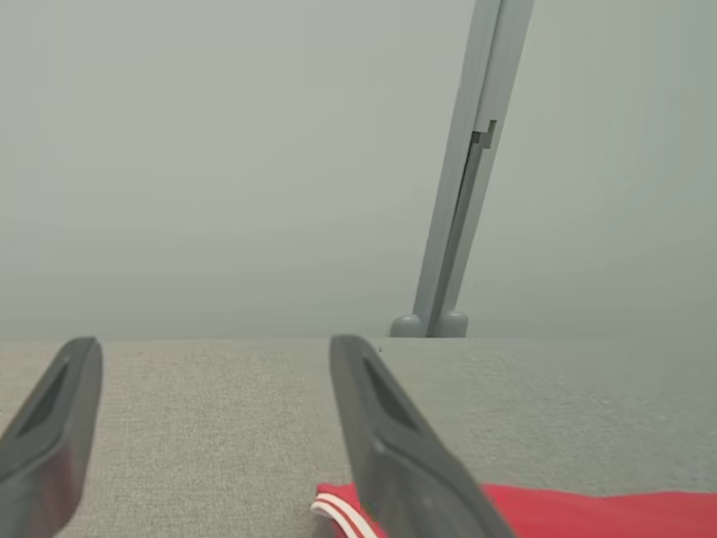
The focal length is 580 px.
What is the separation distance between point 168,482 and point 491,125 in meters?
0.617

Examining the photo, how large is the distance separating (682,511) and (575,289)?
0.610 metres

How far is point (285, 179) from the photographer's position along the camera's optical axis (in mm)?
715

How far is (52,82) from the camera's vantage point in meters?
0.595

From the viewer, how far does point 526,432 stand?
15.74 inches

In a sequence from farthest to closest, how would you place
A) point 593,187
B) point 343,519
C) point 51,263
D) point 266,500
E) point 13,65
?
point 593,187
point 51,263
point 13,65
point 266,500
point 343,519

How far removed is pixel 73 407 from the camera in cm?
7.8

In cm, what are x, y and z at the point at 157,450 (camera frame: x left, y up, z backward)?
(12.1, -11.1, -32.8)

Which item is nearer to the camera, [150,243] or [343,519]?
[343,519]

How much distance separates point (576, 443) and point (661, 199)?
1.904 ft

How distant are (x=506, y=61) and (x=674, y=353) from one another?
1.260 feet

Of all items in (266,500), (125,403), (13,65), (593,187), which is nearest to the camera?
(266,500)

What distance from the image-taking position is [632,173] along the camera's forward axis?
2.783 ft

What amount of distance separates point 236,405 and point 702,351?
1.439 feet

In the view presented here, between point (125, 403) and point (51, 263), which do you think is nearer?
point (125, 403)

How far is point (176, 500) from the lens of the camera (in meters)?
0.293

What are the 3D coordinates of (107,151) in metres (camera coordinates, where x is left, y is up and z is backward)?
(0.291, 0.141, -0.639)

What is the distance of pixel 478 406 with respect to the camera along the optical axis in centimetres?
42.2

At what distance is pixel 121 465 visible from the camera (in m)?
0.312

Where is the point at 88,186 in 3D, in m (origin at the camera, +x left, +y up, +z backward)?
(0.319, 0.102, -0.646)

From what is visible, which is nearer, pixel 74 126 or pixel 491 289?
pixel 74 126

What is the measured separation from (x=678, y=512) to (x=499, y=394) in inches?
5.73

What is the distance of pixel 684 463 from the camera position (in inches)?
15.61
